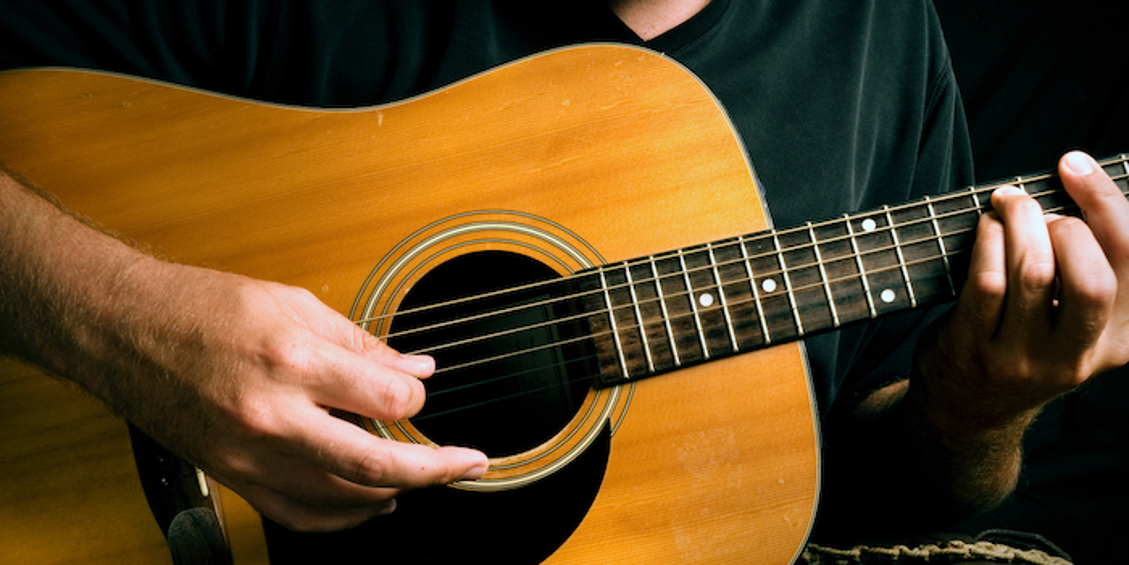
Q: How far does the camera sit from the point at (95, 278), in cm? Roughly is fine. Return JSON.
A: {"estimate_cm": 36}
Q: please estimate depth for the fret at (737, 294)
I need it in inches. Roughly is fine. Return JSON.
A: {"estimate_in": 15}
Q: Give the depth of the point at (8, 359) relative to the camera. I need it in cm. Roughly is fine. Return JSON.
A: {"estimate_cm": 38}
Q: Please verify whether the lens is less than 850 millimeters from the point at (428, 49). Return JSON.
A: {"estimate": true}
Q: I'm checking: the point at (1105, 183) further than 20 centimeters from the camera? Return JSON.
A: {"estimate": true}
